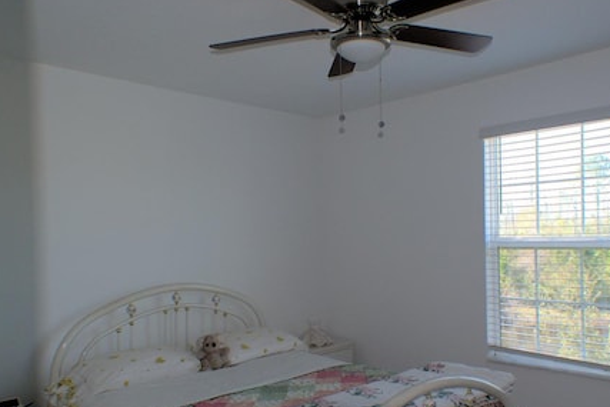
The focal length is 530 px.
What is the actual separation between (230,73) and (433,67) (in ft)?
4.21

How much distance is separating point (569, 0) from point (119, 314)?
3076 millimetres

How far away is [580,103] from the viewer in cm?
313

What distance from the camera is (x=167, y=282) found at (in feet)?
12.1

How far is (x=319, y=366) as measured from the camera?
3.19 m

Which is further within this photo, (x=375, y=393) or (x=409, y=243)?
(x=409, y=243)

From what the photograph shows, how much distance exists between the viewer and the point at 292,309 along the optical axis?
4423 millimetres

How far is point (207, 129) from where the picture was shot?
401 cm

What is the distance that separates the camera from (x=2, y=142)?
3081 millimetres

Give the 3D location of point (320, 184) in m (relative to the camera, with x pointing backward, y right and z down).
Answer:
(-4.75, 0.15, -0.16)

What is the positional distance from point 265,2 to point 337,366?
6.84ft

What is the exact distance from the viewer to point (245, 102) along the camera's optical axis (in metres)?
4.16

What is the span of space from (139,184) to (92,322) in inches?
37.2

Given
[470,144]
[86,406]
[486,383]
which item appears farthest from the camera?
[470,144]

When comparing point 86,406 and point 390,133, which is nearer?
point 86,406

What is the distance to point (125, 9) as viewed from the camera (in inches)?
98.3

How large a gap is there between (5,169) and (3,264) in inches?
21.3

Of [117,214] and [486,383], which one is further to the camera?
[117,214]

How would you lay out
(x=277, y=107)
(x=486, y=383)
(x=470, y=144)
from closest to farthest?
(x=486, y=383) < (x=470, y=144) < (x=277, y=107)

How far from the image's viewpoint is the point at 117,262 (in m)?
3.48

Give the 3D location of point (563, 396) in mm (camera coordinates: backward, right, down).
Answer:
(-3109, 1610, 1200)

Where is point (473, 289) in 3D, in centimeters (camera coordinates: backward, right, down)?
(-359, 118, 60)

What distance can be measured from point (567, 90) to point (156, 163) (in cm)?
272
